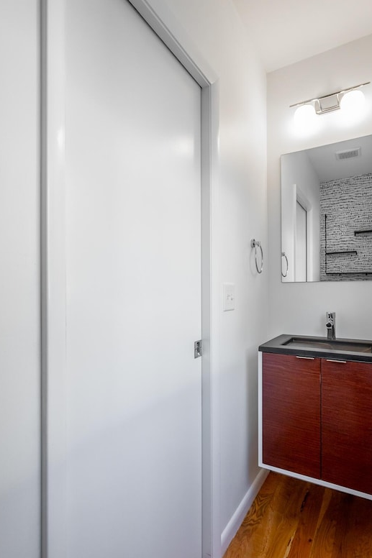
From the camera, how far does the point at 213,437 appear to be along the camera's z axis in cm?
141

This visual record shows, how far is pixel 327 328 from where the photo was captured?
1980 millimetres

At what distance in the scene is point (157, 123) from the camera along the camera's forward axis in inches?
46.2

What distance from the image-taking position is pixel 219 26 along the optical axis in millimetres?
1551

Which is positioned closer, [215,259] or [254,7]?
[215,259]

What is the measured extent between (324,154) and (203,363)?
1504 mm

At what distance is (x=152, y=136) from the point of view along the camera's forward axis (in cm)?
114

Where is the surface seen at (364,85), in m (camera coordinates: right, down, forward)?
(1.03, -1.11, 1.96)

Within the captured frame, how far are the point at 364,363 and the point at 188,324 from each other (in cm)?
86

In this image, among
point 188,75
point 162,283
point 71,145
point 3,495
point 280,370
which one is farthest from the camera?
point 280,370

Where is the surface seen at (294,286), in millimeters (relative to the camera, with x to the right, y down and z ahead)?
(701, 52, 2147)

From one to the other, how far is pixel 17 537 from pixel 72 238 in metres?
0.65

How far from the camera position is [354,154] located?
1.98 m

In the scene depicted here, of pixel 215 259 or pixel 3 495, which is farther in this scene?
pixel 215 259

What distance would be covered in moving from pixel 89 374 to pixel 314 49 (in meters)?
2.25

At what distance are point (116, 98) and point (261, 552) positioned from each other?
1.93m

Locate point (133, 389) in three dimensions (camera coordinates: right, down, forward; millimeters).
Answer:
(-163, 345, 1021)

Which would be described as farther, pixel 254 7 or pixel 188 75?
pixel 254 7

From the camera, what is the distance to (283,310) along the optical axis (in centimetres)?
218

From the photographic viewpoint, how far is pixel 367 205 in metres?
1.95

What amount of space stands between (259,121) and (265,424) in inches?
70.6

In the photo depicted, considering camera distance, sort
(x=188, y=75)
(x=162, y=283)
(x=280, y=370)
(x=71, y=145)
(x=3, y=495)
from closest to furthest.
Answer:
(x=3, y=495) < (x=71, y=145) < (x=162, y=283) < (x=188, y=75) < (x=280, y=370)

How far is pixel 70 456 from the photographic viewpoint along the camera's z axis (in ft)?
2.58
